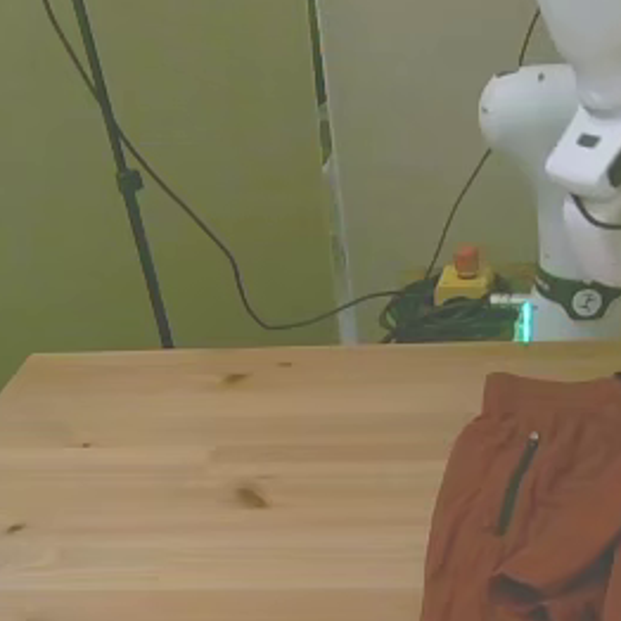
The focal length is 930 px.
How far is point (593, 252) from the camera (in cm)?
67.4
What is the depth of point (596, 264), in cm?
68.2
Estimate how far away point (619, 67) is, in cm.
61.4
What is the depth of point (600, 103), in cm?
63.7
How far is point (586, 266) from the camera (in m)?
0.696
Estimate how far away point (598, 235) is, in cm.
66.5
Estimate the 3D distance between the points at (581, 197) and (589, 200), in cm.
0.8
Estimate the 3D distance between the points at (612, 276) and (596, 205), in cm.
6.1
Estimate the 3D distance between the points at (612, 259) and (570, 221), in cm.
4.2
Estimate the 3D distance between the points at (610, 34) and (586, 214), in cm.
12.0
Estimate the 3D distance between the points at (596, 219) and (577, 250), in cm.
3.9
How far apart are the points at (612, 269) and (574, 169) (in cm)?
8.2
